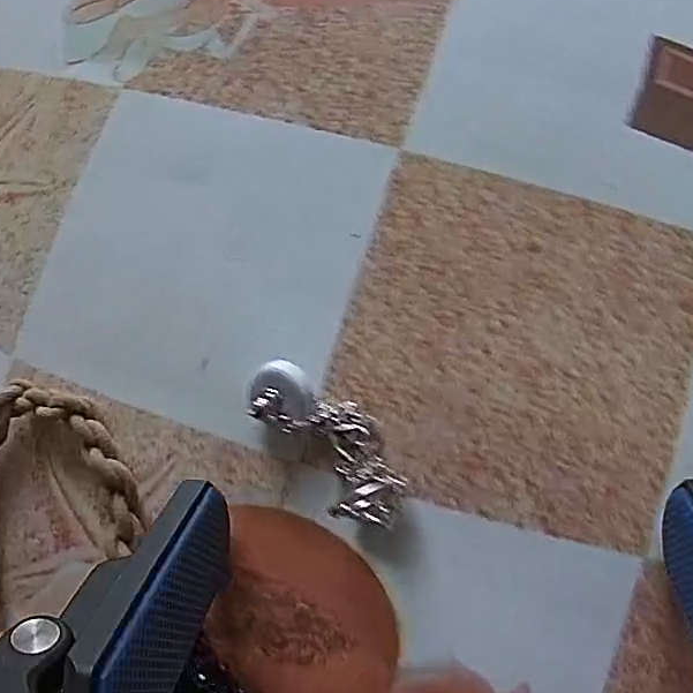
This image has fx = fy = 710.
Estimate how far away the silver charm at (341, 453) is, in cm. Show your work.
Real span ~ 3.5 cm
Opposite edges: (267, 363), (394, 517)
Span in the image = sqrt((394 - 267)**2 + (517 - 363)**2) = 200 px
Depth = focal length * real span / span in the image = 710 * 3.5 / 200 = 12.4 cm
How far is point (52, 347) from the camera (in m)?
0.13
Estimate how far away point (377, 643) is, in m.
0.12
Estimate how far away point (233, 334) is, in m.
0.13
